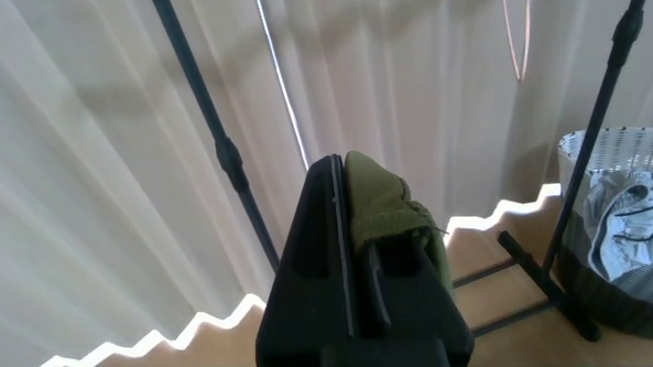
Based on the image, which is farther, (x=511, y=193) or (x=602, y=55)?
(x=511, y=193)

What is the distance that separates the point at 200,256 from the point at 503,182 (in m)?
1.005

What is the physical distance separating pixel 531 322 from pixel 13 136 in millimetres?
1366

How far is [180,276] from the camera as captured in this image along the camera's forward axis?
1073 mm

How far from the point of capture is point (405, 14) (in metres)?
0.788

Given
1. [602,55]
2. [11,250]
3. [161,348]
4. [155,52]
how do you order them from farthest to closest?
[161,348] → [602,55] → [11,250] → [155,52]

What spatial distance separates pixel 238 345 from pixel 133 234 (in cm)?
50.4

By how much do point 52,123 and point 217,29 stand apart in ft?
1.289

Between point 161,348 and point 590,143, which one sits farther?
point 161,348

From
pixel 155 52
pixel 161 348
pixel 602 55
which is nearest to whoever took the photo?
pixel 155 52

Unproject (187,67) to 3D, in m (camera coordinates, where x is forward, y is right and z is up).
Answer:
(0.432, -0.171, 0.142)

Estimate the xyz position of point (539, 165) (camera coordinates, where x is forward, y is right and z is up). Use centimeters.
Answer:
(122.1, 71.2, 6.0)

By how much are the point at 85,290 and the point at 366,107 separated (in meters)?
0.934

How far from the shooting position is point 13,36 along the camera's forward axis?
1.956 feet

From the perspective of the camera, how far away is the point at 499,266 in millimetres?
1183

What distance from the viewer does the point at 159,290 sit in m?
1.089

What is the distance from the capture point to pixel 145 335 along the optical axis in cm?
120.1

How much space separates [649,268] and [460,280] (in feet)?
1.559

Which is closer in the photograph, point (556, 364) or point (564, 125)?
point (556, 364)

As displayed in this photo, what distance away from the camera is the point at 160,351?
3.922ft

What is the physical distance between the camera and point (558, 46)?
3.093 feet

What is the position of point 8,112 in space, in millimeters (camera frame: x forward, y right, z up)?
(671, -620, 137)

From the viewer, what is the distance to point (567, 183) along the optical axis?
93.3 centimetres
